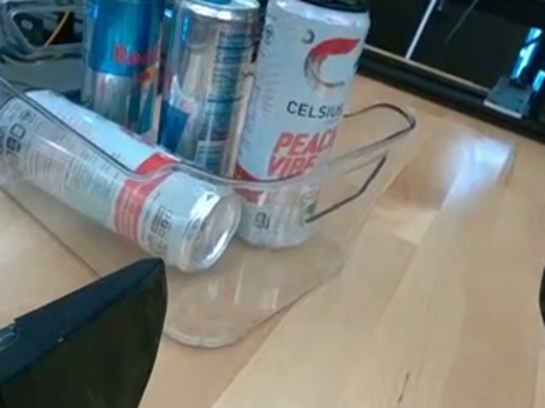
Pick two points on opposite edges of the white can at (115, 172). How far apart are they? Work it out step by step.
Physical span ≈ 5.2 cm
Endpoints: (90, 217), (136, 138)
Apparent span = √((136 - 90)² + (217 - 138)²) = 91 px
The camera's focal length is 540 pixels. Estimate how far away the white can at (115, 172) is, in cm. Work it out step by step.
Depth = focal length · physical span / apparent span = 540 · 5.2 / 91 = 30.9 cm
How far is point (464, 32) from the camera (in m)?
1.047
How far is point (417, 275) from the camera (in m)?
0.379
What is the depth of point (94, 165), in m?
0.306
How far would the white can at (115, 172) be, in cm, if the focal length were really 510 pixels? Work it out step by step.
Depth = focal length · physical span / apparent span = 510 · 5.2 / 91 = 29.1 cm
